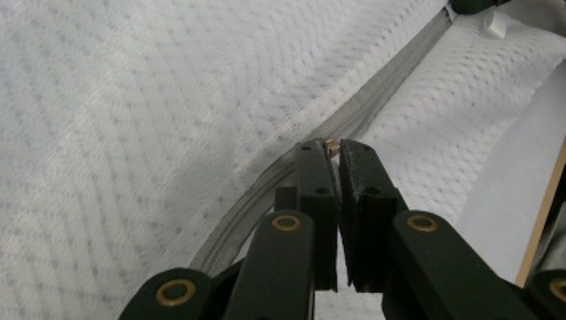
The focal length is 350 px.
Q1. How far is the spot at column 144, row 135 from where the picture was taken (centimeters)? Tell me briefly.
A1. Looks like 11.9cm.

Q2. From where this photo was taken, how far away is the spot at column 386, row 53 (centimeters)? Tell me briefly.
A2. Around 16.6cm.

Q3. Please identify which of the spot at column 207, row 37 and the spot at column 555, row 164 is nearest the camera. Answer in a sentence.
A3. Pretty sure it's the spot at column 207, row 37.

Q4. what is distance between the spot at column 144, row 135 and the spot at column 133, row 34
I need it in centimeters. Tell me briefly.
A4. Somewhere around 3.6cm.

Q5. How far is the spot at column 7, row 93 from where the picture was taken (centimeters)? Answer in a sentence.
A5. The camera is 10.5cm from the spot at column 7, row 93.

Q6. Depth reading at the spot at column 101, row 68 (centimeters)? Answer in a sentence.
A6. The spot at column 101, row 68 sits about 11.8cm away.

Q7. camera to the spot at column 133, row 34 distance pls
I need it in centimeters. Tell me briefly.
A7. 12.4cm.

